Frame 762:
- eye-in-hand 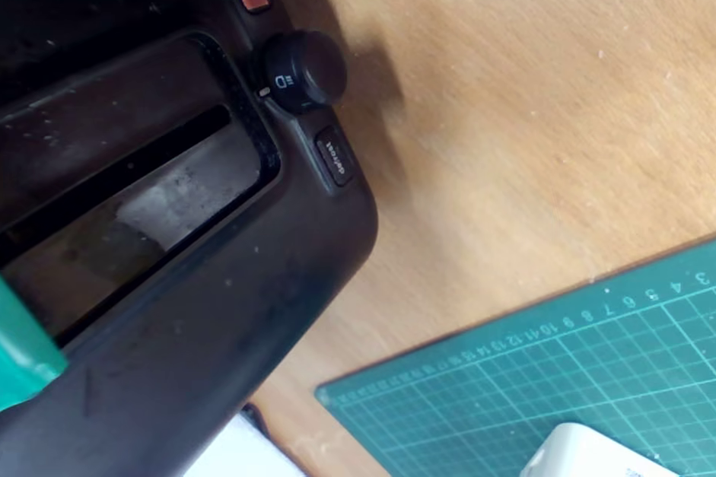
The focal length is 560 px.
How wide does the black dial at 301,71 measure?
3.9 cm

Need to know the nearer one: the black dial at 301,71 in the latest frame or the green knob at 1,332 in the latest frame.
The green knob

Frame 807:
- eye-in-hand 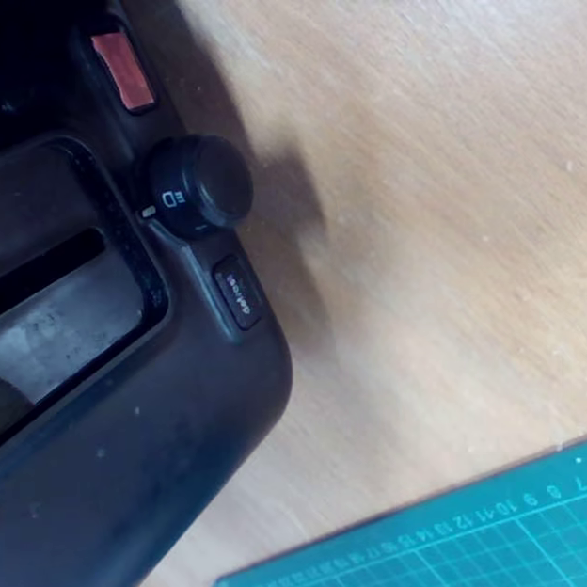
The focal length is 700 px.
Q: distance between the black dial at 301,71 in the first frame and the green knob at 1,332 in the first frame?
16.1 cm

